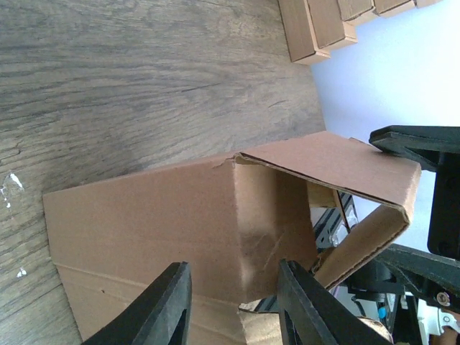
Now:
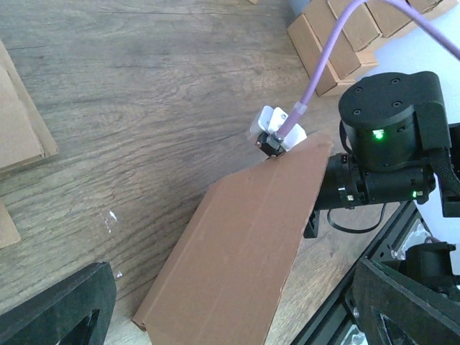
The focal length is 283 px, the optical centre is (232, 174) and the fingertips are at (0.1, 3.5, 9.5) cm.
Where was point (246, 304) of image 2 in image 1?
out of view
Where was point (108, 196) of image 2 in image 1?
[9, 149]
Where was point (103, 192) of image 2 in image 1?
[1, 142]
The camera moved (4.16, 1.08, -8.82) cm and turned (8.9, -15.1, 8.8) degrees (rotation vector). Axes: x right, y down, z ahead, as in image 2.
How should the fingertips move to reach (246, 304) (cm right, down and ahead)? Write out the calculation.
In image 1: out of view, so can't triangulate
Depth ≈ 17.8 cm
Right of the camera = (x - centre x) * depth / focal length = (246 - 232) * 17.8 / 283 = 0.9 cm
Down from the camera = (y - centre y) * depth / focal length = (304 - 174) * 17.8 / 283 = 8.2 cm
Offset = (right, down, depth) - fingertips = (0.9, 8.2, 17.8) - (0.1, 3.5, 9.5) = (0.8, 4.7, 8.3) cm
Is that point where the fingertips would close? no
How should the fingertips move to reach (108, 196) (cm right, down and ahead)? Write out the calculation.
In image 1: (9, 149)
Lens distortion: small
With the camera's turn undone = (9, 149) rotated by (-8.9, 15.1, -8.8) degrees = (112, 218)
Disparity in y = 218 - 196 = 22 px
Pixels from centre = 218 - 174 = 44 px
Depth = (focal length * move down - pixels from centre * move ahead) / disparity = (283 * 1.08 - 44 * (-8.82)) / 22 = (305.64 - (-388.08)) / 22 = 693.72 / 22 = 31.5 cm
Right of the camera ≈ -14.0 cm
Down from the camera ≈ 2.4 cm
Offset = (right, down, depth) - fingertips = (-14.0, 2.4, 31.5) - (0.1, 3.5, 9.5) = (-14.1, -1.1, 22.0) cm
Is that point where the fingertips would close? no
